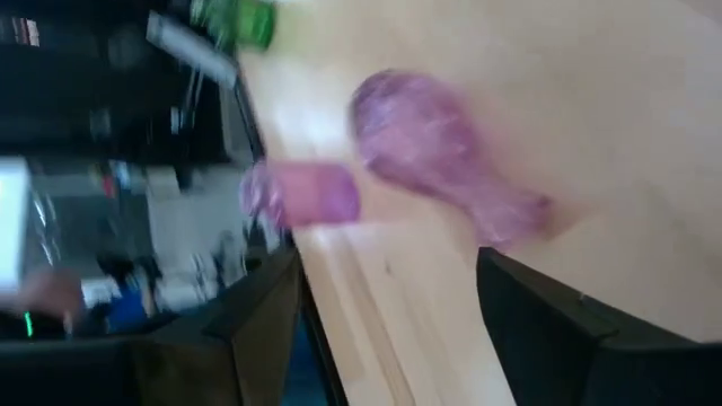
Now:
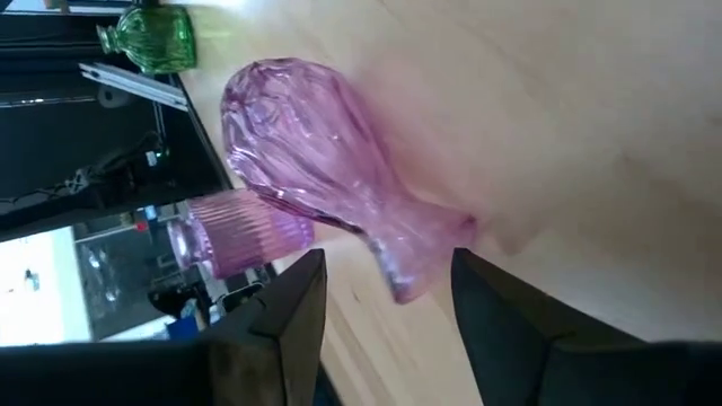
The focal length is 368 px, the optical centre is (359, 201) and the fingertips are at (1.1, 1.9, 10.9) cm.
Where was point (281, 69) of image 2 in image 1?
[407, 83]
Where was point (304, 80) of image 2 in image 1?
[427, 94]
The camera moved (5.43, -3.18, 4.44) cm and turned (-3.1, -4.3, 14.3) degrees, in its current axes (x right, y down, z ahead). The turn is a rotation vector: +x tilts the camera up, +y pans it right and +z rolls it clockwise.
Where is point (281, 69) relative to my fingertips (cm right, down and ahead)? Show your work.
Same point in image 1: (407, 83)
Lens distortion: small
With the camera's turn undone = (407, 83) rotated by (3.1, 4.3, -14.3) degrees = (402, 48)
Shift in x = 402 - 281 = 121 px
Pixels from centre = 402 - 359 = 43 px
Depth = (focal length × move right - pixels from centre × move ahead) / shift = (368 × 5.43 - 43 × 4.44) / 121 = (1998.24 - 190.92) / 121 = 1807.32 / 121 = 14.9 cm
Right of the camera = (x - centre x) × depth / focal length = (281 - 359) × 14.9 / 368 = -3.2 cm
Down from the camera = (y - centre y) × depth / focal length = (69 - 201) × 14.9 / 368 = -5.3 cm
From the fingertips = (right, down, depth) - fingertips = (-3.2, -5.3, 14.9) - (1.1, 1.9, 10.9) = (-4.3, -7.2, 4.0) cm
Would the fingertips close on that exact spot? no
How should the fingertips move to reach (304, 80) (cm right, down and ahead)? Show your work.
Same point in image 1: (427, 94)
Lens distortion: small
With the camera's turn undone = (427, 94) rotated by (3.1, 4.3, -14.3) degrees = (425, 53)
Shift in x = 425 - 304 = 121 px
Pixels from centre = 425 - 359 = 66 px
Depth = (focal length × move right - pixels from centre × move ahead) / shift = (368 × 5.43 - 66 × 4.44) / 121 = (1998.24 - 293.04) / 121 = 1705.2 / 121 = 14.1 cm
Right of the camera = (x - centre x) × depth / focal length = (304 - 359) × 14.1 / 368 = -2.1 cm
Down from the camera = (y - centre y) × depth / focal length = (80 - 201) × 14.1 / 368 = -4.6 cm
From the fingertips = (right, down, depth) - fingertips = (-2.1, -4.6, 14.1) - (1.1, 1.9, 10.9) = (-3.2, -6.5, 3.2) cm
Would the fingertips close on that exact spot? no
